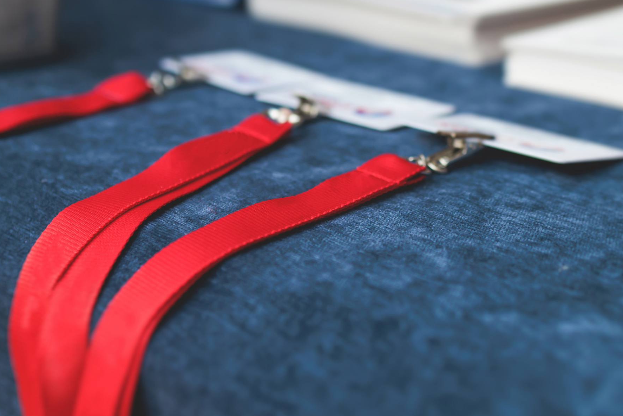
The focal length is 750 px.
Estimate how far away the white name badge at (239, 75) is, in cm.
59.8
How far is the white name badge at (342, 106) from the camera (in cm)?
52.4
